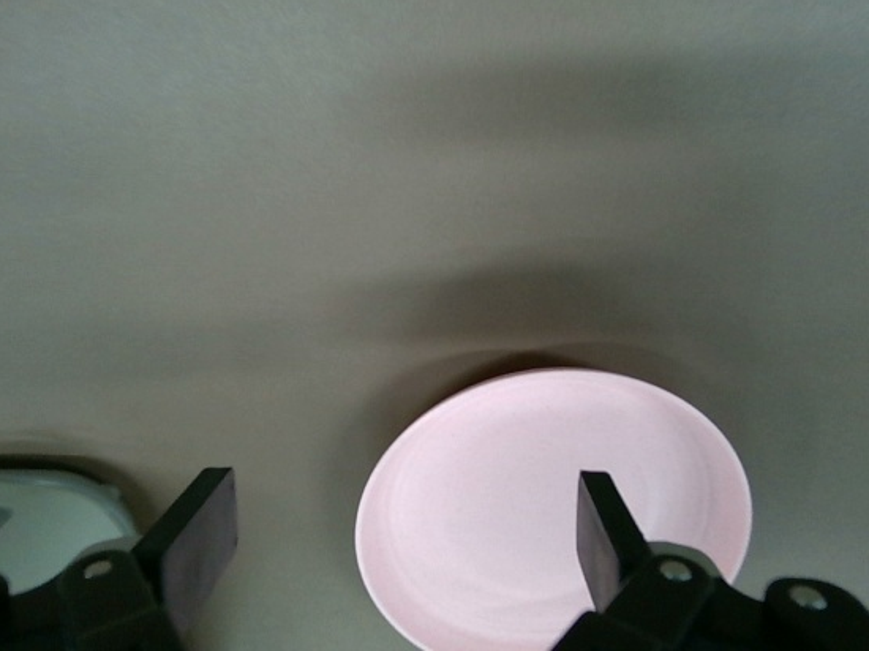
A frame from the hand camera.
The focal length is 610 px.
The distance separating the pink plate at <550, 509> from the fingertips is 18.8 cm.
